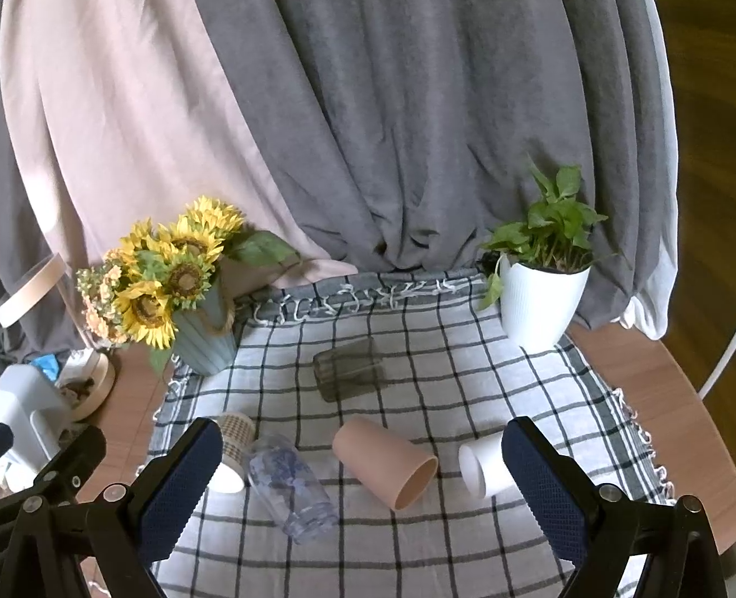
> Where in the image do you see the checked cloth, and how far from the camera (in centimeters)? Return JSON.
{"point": [412, 579], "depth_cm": 26}
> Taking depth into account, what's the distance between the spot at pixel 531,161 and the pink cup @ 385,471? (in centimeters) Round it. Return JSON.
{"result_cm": 48}
